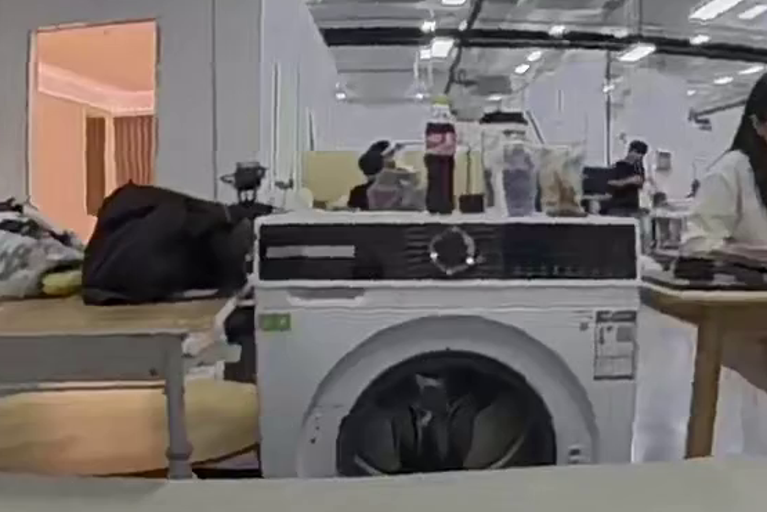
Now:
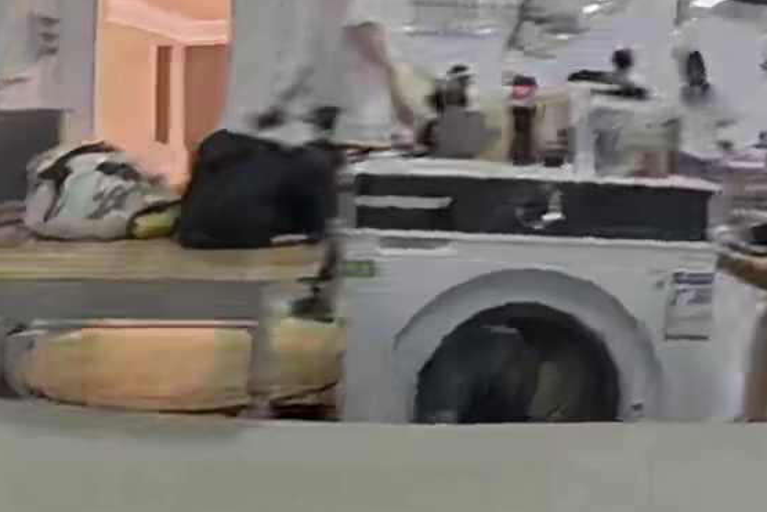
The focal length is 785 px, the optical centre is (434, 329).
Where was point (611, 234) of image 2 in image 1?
[532, 275]
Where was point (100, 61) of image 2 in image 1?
[31, 134]
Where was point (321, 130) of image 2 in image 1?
[245, 191]
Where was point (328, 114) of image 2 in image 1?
[251, 174]
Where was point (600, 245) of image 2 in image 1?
[521, 287]
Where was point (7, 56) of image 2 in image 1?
out of view
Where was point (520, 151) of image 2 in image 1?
[438, 198]
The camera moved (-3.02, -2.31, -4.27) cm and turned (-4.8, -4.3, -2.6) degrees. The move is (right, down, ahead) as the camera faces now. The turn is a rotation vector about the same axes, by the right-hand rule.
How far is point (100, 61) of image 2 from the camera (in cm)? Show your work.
Match in image 1: (31, 134)
Lens distortion: too large to triangulate
Estimated depth ≈ 565.5 cm
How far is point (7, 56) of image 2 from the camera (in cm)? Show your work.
Match in image 1: out of view, so can't triangulate
Estimated depth ≈ 506.6 cm
